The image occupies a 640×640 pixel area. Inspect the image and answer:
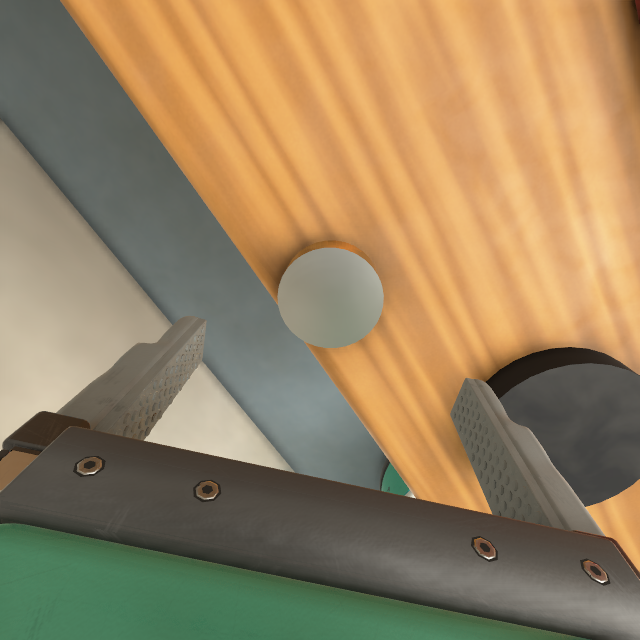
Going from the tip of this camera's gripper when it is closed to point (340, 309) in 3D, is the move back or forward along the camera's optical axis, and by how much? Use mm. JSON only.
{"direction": "forward", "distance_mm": 89}

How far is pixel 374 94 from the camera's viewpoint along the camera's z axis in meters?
0.227

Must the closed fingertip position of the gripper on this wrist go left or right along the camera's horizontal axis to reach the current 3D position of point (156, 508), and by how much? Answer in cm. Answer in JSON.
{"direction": "left", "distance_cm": 3.2}

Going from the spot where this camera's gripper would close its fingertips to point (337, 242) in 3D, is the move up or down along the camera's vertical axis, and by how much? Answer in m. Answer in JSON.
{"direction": "up", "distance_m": 0.073}

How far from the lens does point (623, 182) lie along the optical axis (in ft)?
0.778

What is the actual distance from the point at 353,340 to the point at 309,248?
0.069 metres

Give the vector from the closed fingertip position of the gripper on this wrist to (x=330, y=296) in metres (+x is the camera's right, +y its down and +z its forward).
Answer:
(0.002, -0.036, 0.086)

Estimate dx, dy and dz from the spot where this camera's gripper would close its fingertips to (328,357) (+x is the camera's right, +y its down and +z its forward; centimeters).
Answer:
(0.1, 0.8, 13.2)

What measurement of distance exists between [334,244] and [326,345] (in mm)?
69

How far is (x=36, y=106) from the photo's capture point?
36.00 inches

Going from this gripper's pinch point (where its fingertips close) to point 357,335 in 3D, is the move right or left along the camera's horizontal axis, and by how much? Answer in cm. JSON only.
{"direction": "right", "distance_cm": 2.0}

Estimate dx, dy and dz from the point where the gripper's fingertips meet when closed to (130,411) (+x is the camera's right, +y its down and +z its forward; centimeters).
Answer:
(-5.6, 0.4, -6.1)

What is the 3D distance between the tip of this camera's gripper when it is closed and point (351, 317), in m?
0.095

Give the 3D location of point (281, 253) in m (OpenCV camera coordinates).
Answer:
(-0.027, -0.047, 0.266)

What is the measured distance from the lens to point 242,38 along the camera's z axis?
220 millimetres

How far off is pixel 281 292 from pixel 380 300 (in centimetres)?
6.5

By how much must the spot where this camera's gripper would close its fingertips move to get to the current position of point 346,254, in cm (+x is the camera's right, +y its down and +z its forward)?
(1.1, -6.2, 7.5)

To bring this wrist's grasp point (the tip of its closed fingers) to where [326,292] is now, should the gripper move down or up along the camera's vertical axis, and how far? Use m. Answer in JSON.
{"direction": "up", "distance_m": 0.039}

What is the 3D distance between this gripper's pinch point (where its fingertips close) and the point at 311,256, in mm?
98

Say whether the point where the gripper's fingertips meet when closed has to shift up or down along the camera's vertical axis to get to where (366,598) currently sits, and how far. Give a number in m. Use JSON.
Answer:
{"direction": "down", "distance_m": 0.020}
